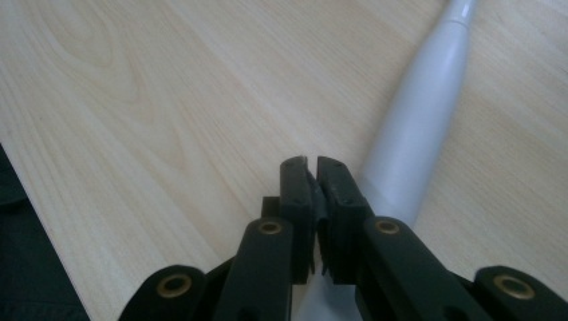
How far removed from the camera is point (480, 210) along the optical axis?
0.397 feet

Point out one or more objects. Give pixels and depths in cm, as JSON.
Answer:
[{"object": "toothbrush", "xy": [419, 126], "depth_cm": 12.3}]

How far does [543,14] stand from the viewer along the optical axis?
154 millimetres

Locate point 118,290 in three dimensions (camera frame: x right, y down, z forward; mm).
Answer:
(-66, 53, 116)

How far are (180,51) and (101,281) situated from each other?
116 mm

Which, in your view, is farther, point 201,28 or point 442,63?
point 201,28

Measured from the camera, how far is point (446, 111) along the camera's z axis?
0.13 m

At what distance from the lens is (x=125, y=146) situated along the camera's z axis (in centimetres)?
13.8

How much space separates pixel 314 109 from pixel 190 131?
60 mm

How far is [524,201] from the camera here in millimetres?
121

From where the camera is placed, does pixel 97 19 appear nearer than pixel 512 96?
No

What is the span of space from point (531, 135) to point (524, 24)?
65 mm

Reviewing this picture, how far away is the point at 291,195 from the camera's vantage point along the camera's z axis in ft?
0.26

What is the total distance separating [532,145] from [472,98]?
0.107ft

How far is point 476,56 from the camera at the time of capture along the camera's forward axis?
14.7 cm

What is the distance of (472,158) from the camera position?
0.422ft

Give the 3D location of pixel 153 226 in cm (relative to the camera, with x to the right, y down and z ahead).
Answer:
(-5.6, 2.9, 12.5)

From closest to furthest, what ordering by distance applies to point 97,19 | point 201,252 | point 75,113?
point 201,252, point 75,113, point 97,19
